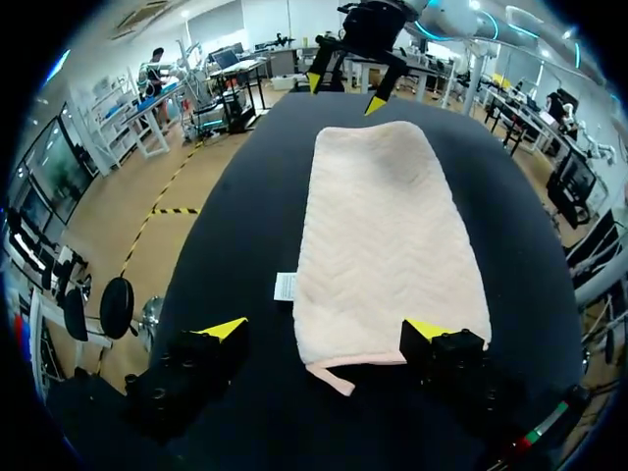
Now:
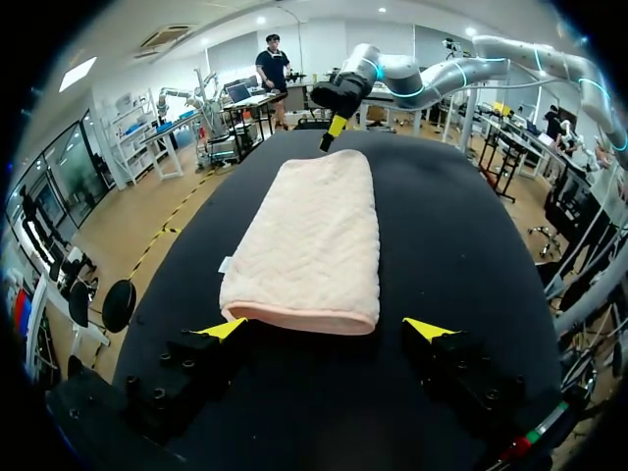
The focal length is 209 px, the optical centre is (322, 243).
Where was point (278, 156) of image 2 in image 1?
[300, 122]
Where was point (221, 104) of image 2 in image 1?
[206, 73]
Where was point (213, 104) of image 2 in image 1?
[197, 73]
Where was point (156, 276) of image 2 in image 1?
[168, 304]
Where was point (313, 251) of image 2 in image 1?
[410, 263]
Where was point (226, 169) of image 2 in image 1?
[215, 139]
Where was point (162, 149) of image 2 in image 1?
[145, 127]
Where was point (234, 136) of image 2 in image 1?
[222, 104]
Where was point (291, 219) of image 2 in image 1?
[363, 212]
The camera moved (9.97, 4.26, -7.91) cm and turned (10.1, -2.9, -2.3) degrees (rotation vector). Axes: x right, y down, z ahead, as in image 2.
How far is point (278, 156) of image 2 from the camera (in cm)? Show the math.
Same point in image 1: (300, 122)
Lens distortion: too large to triangulate
Depth ≈ 51.0 cm
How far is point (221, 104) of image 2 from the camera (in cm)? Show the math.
Same point in image 1: (206, 73)
Lens distortion: too large to triangulate
Depth ≈ 205.9 cm
